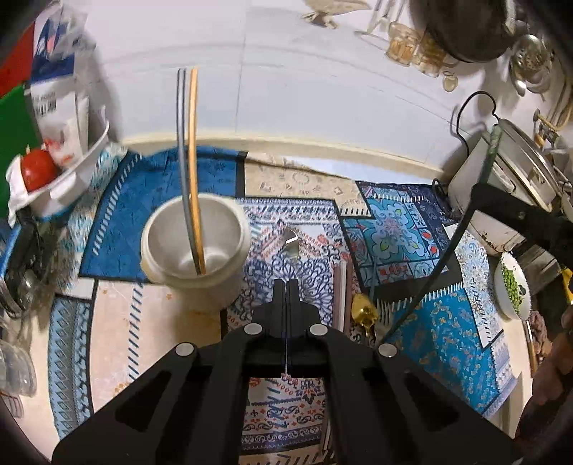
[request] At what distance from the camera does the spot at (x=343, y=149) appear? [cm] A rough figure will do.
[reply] 39
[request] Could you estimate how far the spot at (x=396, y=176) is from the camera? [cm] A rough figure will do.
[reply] 43
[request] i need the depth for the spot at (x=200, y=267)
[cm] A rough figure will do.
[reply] 19
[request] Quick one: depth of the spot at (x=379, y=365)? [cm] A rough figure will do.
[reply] 6
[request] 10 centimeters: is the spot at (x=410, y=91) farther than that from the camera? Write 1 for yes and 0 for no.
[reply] 1
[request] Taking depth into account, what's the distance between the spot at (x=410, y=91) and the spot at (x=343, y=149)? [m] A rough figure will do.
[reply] 0.18
